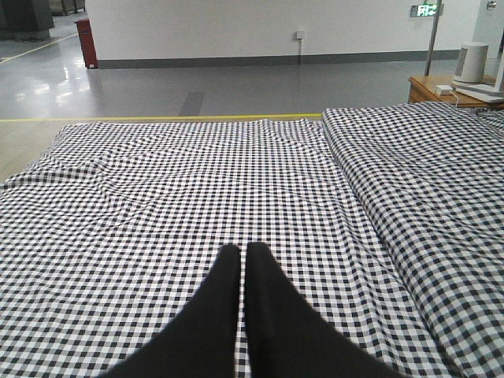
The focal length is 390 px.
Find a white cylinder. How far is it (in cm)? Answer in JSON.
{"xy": [469, 70], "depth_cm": 183.4}
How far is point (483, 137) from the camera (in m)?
1.100
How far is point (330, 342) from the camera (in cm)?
6.8
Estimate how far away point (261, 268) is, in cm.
9.8
